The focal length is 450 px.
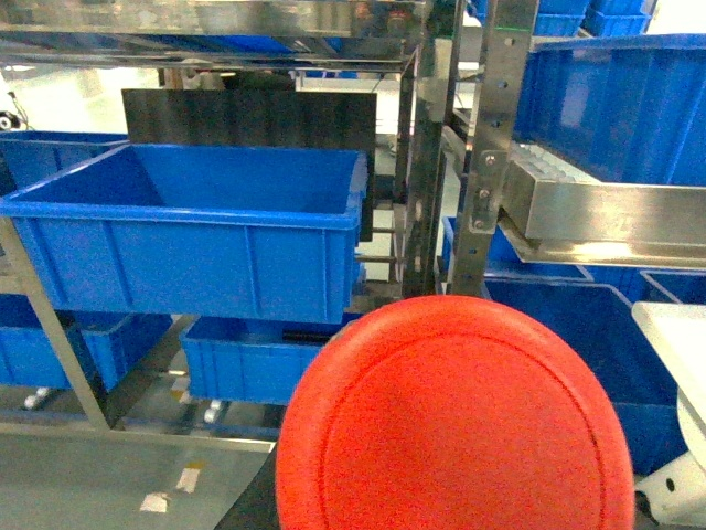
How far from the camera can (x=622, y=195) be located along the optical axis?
0.495 metres

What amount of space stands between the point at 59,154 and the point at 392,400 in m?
1.241

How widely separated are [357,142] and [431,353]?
2.556ft

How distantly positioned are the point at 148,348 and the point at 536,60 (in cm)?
108.1

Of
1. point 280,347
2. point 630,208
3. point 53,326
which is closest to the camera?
point 630,208

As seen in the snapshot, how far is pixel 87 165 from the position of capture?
0.706 m

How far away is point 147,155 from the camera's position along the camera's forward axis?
33.31 inches

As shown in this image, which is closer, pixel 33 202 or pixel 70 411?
pixel 33 202

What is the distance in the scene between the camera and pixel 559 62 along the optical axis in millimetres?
741

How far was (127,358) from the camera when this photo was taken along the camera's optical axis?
1030mm

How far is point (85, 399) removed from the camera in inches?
34.62

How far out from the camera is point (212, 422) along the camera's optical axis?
0.971 metres

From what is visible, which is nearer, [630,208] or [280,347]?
[630,208]

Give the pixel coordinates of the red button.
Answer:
(455, 425)

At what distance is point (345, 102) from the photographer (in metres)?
0.808

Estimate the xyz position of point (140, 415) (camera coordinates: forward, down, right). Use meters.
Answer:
(1.228, 0.388, -0.610)

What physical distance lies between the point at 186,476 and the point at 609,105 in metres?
1.188

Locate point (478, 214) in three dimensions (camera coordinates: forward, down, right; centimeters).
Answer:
(66.3, -9.0, 17.3)
